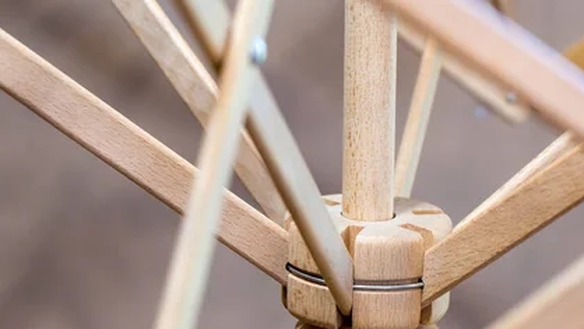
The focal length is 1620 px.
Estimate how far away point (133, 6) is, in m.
0.469
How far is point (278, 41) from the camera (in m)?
0.665
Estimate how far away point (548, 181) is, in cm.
42.4
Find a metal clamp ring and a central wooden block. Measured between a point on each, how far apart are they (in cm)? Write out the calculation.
Metal clamp ring: at (356, 284), depth ≈ 45.5 cm
Central wooden block: at (372, 270), depth ≈ 45.4 cm
Gap across the image ≈ 0.6 cm
Depth gap = 45.5 - 45.4 = 0.1 cm
Straight-line distance = √(gap across the image² + depth gap²) = √(0.6² + 0.1²) = 0.6 cm
